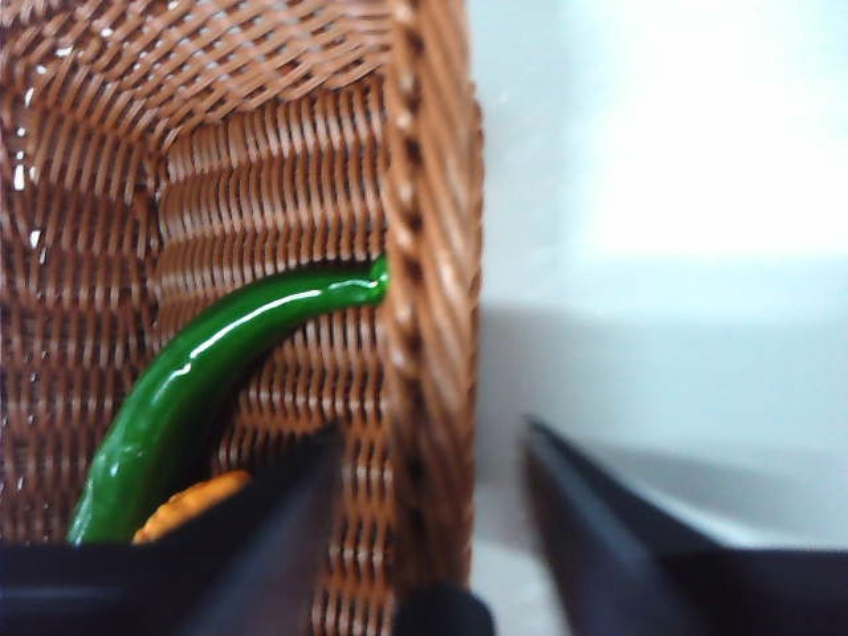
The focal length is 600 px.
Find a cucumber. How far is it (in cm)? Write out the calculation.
Position in the image: (199, 384)
Endpoints: (72, 513), (330, 269)
Size in pixels = sqrt((330 - 72)^2 + (513 - 269)^2) = 355 px
Real size: about 11.2 cm
Depth = focal length * real size / size in pixels = 600 * 11.2 / 355 = 18.9 cm
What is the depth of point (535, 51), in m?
0.166
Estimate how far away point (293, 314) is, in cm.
17.4
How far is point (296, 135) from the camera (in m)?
0.195
